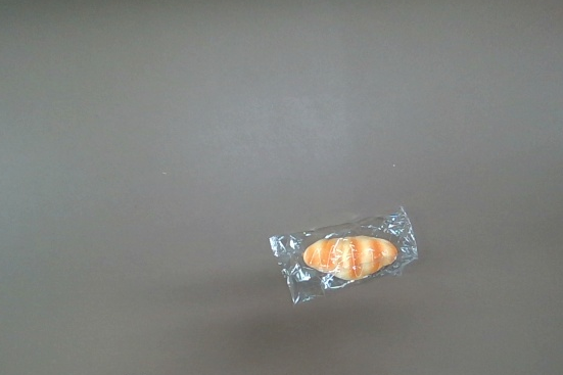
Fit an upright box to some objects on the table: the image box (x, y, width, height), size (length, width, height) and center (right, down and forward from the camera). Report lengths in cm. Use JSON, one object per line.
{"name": "plastic wrapped bread", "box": [270, 207, 148, 96], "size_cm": [19.9, 9.9, 1.8], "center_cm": [9.3, 9.6, 55.7]}

